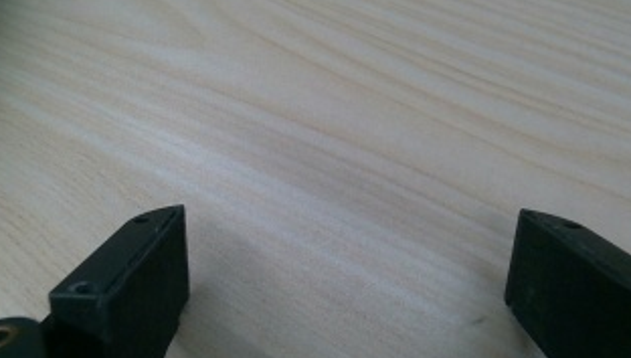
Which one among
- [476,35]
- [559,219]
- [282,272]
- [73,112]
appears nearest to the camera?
[559,219]

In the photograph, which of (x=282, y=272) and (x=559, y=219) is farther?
(x=282, y=272)

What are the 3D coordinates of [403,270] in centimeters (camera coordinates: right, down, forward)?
(2.1, 2.2, 10.7)

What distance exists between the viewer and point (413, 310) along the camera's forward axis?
101 millimetres

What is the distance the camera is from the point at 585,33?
0.500 ft

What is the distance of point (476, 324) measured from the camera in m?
0.100

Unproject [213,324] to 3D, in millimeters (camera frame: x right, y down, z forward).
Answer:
(-23, 33, 99)

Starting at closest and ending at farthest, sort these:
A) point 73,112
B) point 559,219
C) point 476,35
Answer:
point 559,219, point 73,112, point 476,35

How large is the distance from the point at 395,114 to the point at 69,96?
0.327 feet

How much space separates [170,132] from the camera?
0.418ft

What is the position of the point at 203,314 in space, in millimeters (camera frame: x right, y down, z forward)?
(-26, 31, 100)

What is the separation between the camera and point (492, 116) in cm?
13.3

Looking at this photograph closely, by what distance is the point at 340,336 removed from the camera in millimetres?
98

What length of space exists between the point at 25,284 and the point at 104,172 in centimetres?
3.4

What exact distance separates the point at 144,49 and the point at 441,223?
0.109m

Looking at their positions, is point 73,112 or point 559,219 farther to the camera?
point 73,112

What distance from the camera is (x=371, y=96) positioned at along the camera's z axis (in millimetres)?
137

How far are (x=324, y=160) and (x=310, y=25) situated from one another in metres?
0.056

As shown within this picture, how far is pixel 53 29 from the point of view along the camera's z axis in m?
0.150

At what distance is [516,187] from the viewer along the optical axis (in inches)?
4.72

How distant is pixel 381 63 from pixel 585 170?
6.7 cm

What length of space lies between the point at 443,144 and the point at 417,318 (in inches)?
2.02

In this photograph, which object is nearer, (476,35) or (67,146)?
(67,146)
